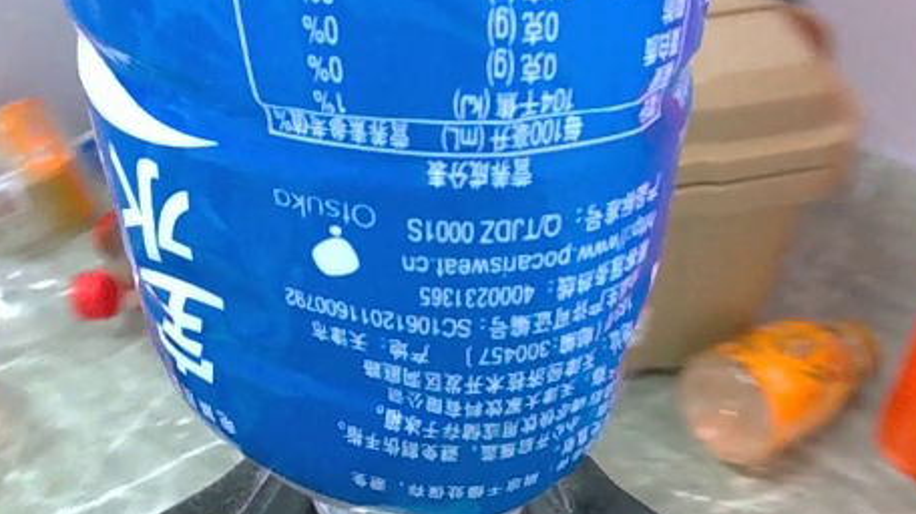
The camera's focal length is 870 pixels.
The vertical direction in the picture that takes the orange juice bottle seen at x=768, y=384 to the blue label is up.
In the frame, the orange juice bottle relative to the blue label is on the right.
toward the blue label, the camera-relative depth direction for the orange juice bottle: closer
